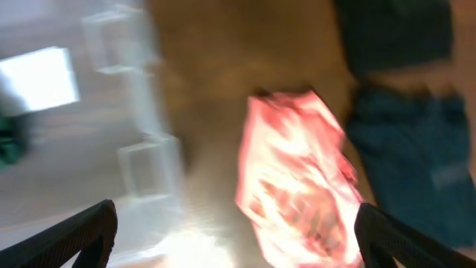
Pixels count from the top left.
side-to-side offset of the black garment at (x=409, y=132) from fingertips
Report lengths in cm. Answer in JSON. Use signs: + is right.
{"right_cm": 21.9}

Is the pink garment at (x=298, y=196) left or right of the gripper, and by how much in cm? Answer in JSON. Count right as positive.
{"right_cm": 7.4}

How far is it, along the gripper's heading, from the fingertips to the black garment at (x=409, y=132) in cm? Answer in JSON.
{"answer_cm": 20.7}

